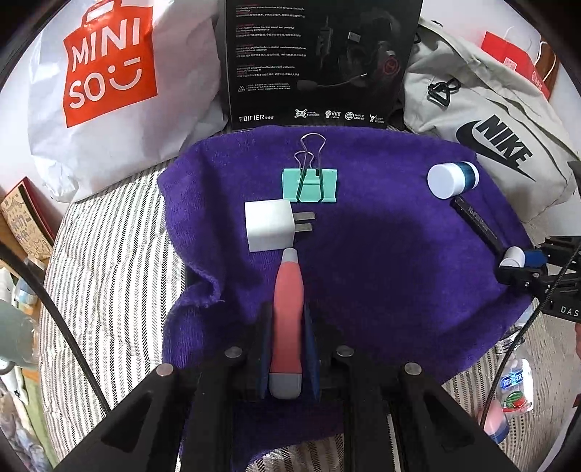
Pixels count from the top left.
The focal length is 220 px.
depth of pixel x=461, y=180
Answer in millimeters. The camera is 168 millimeters from pixel x=461, y=180.
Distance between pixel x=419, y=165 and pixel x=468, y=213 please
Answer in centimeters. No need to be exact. I get 8 centimeters.
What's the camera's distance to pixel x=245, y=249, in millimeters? About 148 millimeters from the camera.
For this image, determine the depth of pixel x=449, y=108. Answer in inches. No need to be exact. That's 8 inches.
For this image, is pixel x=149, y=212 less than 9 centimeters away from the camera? No.
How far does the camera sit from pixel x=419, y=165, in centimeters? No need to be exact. I'd estimate 21 centimeters.
